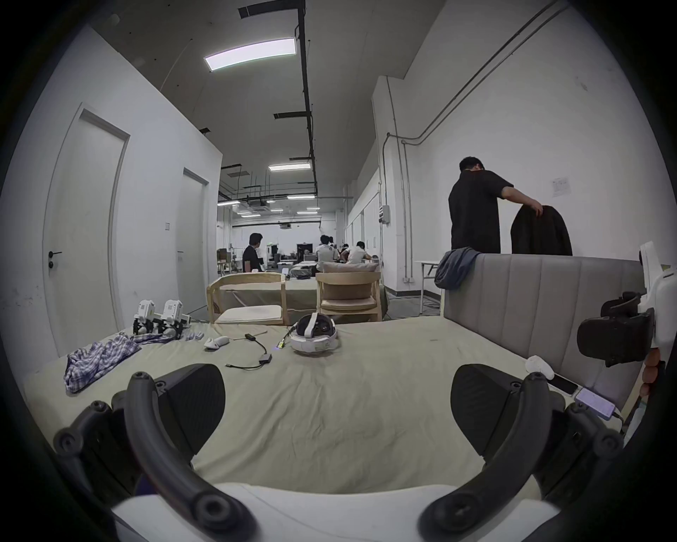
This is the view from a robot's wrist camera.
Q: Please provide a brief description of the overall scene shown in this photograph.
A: The photograph shows a long indoor room with white walls, ceiling lights and several people in the background. In the foreground, black gripper parts extend over a cloth-covered surface that holds a headset, cables and a checked cloth. A person in dark clothing stands on the right, reaching towards a dark garment.
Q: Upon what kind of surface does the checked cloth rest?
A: It rests on a flat surface covered with a pale green fabric.
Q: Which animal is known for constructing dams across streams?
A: The beaver.
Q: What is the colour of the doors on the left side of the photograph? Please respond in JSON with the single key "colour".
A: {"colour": "white"}
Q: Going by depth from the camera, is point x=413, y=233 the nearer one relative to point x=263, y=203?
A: Yes
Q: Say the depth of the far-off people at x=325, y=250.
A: About 475 centimetres
